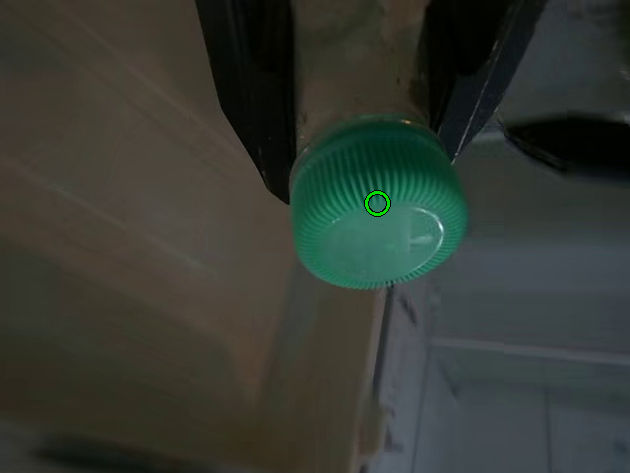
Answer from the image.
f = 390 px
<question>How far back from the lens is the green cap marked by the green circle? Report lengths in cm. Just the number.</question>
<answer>6.1</answer>
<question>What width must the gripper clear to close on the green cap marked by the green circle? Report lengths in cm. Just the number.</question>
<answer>2.9</answer>
